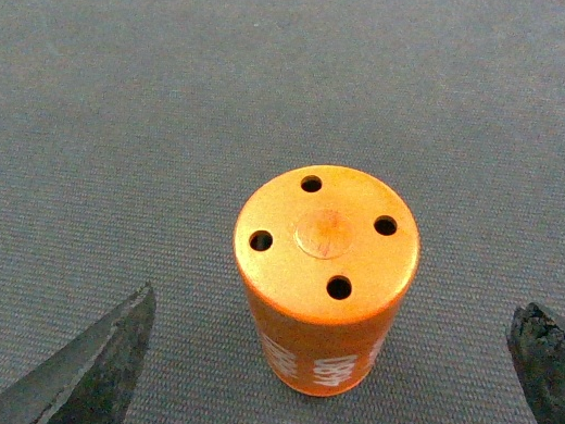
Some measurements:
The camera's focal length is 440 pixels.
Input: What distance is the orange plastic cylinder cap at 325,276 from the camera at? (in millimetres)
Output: 99 millimeters.
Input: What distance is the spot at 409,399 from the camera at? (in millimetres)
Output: 158 millimeters.
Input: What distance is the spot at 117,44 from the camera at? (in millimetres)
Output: 304 millimeters.
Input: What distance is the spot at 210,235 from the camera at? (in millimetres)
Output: 203 millimeters.
